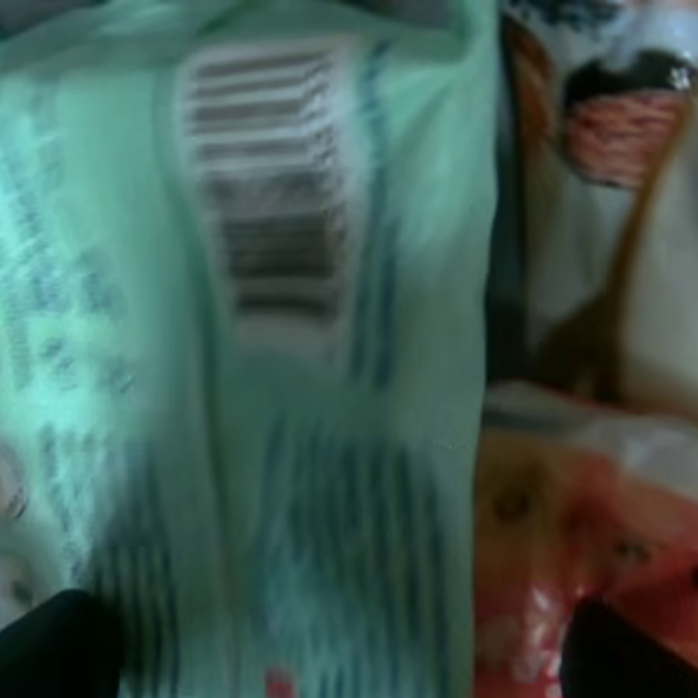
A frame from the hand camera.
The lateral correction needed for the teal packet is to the left.
